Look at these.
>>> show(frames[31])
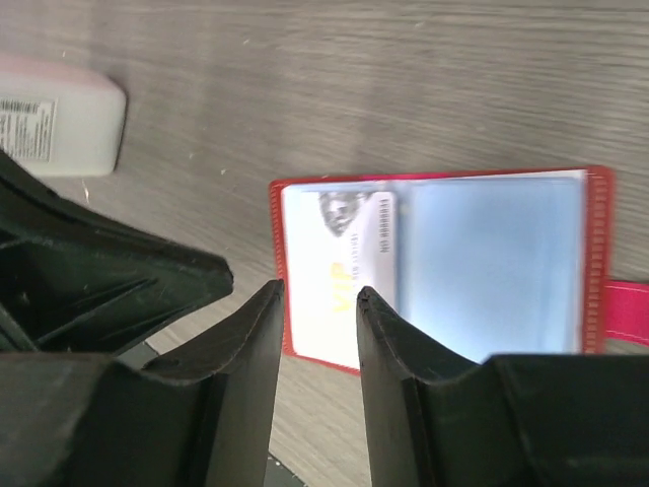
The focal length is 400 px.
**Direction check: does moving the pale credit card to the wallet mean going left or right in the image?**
right

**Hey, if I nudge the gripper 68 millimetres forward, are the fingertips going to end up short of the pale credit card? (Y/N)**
N

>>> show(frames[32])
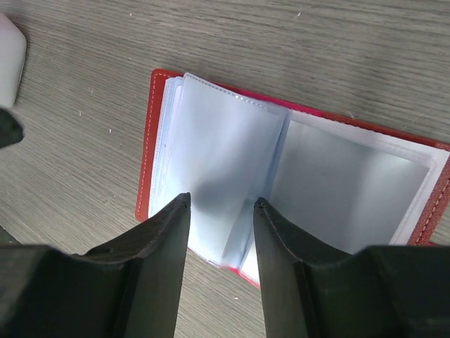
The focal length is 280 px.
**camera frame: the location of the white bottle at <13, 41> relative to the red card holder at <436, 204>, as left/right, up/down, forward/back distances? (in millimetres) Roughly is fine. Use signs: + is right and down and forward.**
(-257, -115, +103)

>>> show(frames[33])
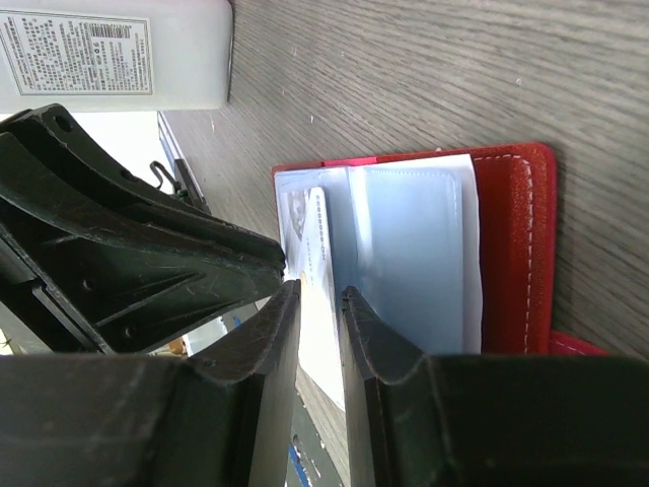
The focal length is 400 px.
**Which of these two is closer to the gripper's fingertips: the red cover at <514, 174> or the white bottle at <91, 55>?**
red cover

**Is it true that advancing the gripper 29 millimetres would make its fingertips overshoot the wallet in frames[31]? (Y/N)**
Y

